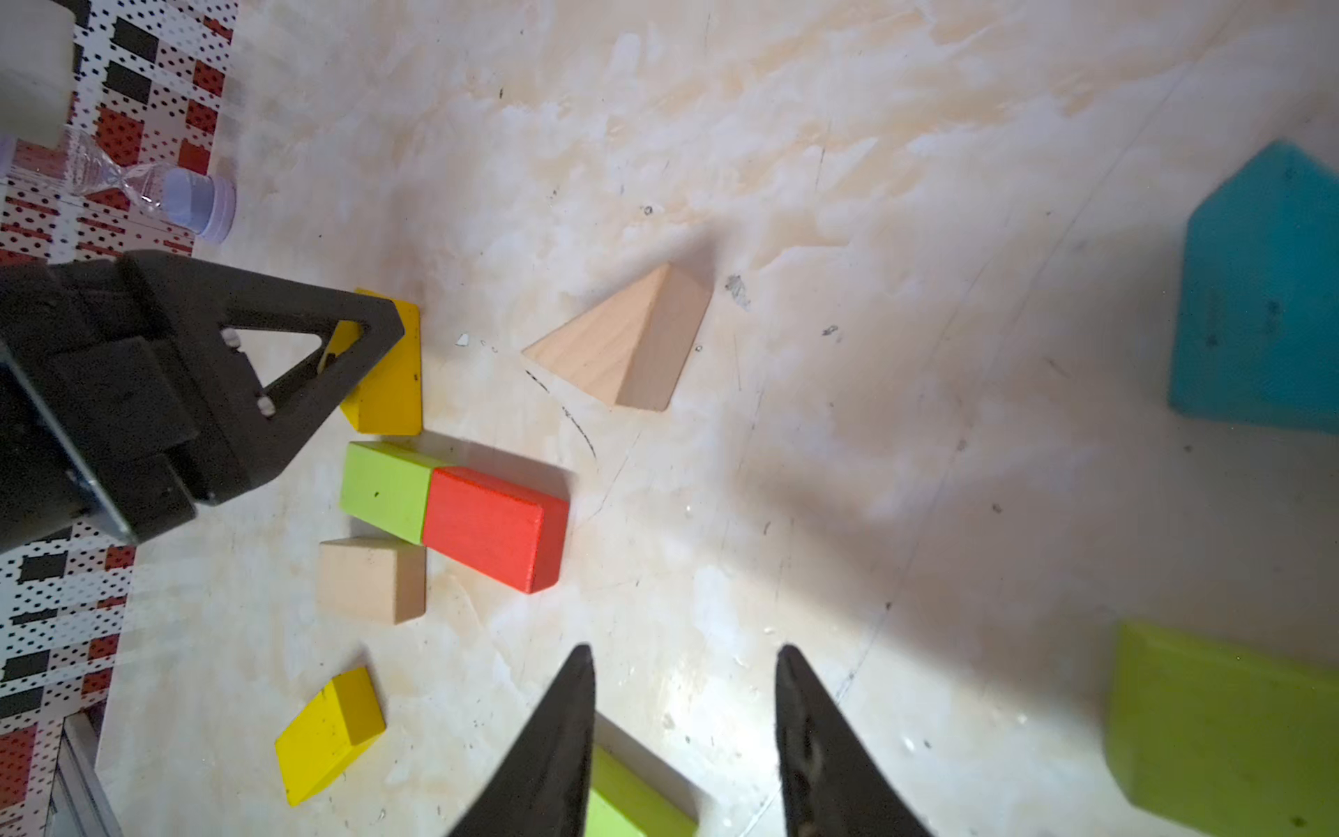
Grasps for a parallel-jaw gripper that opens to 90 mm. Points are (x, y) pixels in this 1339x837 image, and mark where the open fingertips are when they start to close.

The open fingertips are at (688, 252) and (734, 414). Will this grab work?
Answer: No

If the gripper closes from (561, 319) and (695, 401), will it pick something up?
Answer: Yes

